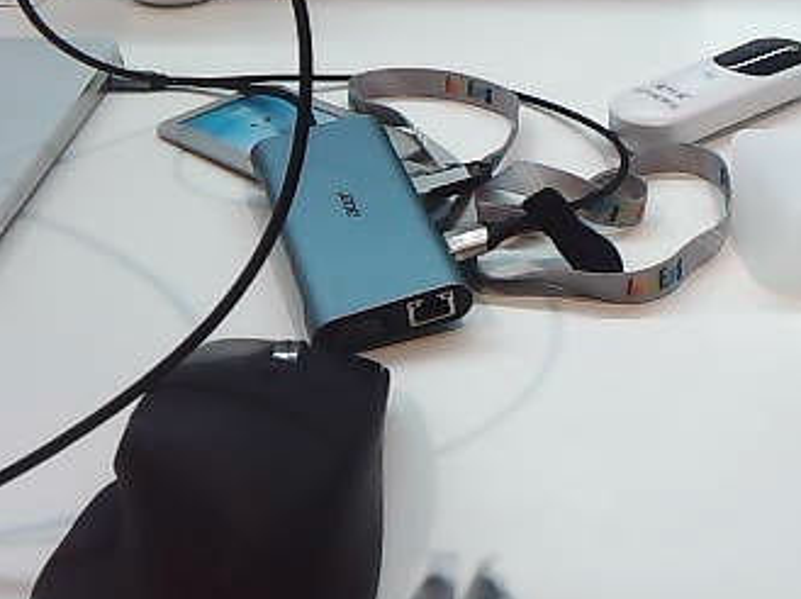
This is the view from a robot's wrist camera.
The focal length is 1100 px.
If the lanyard at [600, 213] were packed so it is in the same image column as the mouse at [230, 510], would that mean pushing it right? Answer: no
Turn the photo upside down with a half-turn. Is the lanyard at [600, 213] then to the left or right of the blue hub at [354, 227]? Answer: left
Seen from the wrist camera, should the robot steer its gripper left or right to approach the mouse at [230, 510]? Answer: left
Suppose a leash fixed at the camera lets a toy go as far as the mouse at [230, 510] at most. Could the toy get to the lanyard at [600, 213]? Answer: no
